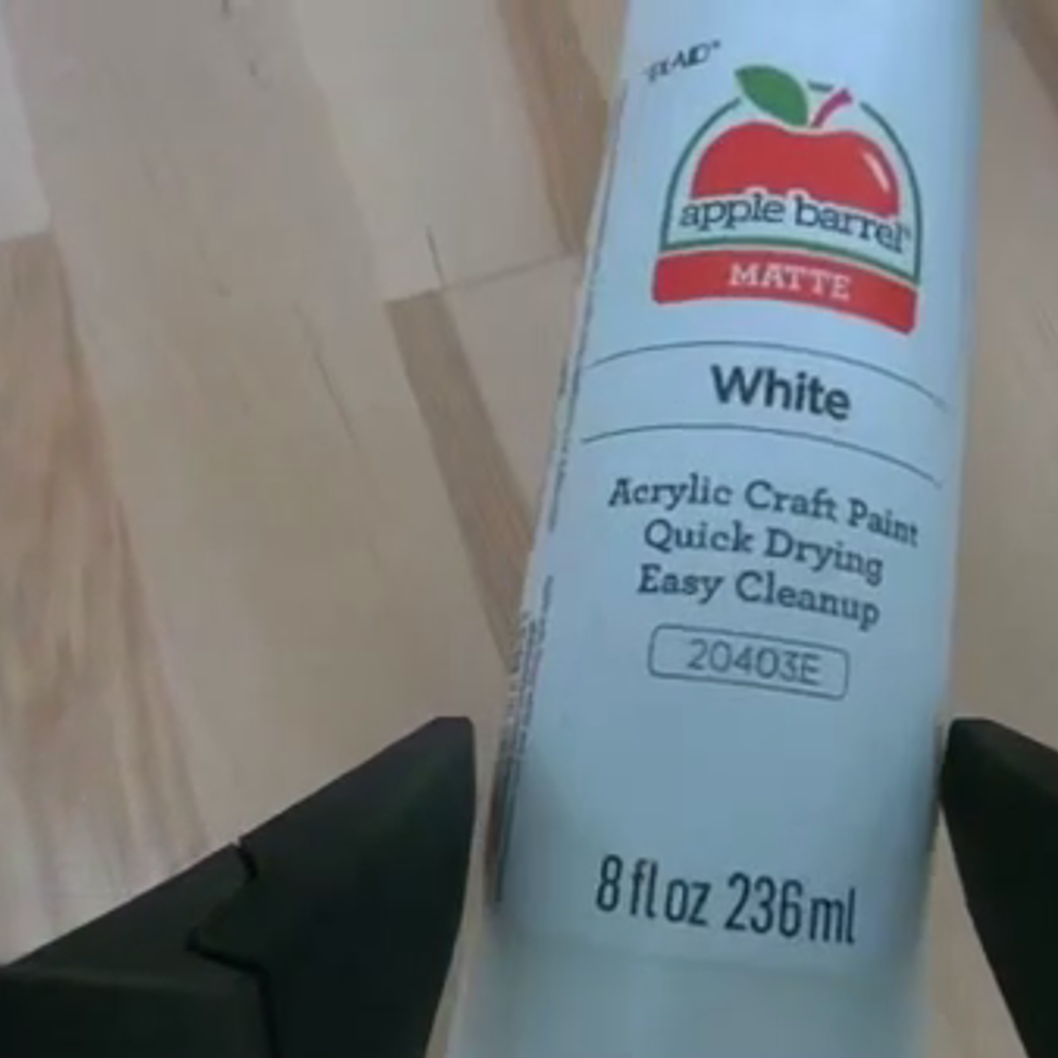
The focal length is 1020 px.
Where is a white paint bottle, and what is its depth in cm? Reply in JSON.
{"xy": [699, 968], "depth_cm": 9.1}
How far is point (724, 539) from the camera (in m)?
0.099
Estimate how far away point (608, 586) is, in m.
0.101
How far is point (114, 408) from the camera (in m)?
0.145
